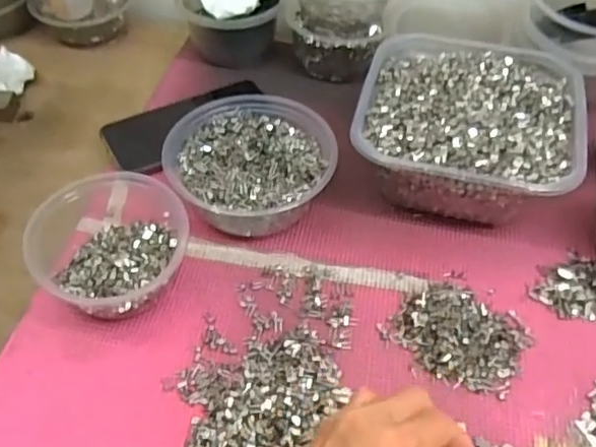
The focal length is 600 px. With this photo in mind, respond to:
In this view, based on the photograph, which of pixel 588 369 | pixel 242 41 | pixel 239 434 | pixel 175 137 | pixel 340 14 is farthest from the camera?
pixel 242 41

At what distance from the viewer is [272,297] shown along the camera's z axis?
0.452m

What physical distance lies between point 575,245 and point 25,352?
42.8cm

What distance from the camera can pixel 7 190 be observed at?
1.757 ft

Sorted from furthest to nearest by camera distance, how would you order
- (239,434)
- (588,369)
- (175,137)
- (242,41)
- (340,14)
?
(242,41)
(340,14)
(175,137)
(588,369)
(239,434)

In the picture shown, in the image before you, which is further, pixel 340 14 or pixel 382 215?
pixel 340 14

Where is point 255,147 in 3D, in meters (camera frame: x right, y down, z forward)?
(-0.036, -0.064, 0.509)

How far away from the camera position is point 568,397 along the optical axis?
15.97 inches

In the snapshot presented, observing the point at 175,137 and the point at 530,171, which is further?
the point at 175,137

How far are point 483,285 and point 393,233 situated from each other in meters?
0.083

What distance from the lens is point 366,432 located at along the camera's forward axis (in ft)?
0.985

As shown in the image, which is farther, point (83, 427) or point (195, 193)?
point (195, 193)

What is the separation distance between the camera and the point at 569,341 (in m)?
0.431

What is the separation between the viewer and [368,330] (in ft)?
1.428

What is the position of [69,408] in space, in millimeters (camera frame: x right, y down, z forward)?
(-152, 124, 395)

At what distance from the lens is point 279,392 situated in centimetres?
39.7

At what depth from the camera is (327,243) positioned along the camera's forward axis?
490 millimetres

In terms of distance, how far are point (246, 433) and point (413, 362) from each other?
126 millimetres

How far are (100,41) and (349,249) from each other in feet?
1.314

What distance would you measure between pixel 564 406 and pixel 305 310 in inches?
7.28

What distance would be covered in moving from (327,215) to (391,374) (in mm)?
151

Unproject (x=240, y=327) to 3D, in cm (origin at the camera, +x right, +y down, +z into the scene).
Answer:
(-4.2, 7.6, 43.5)

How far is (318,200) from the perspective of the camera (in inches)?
20.31
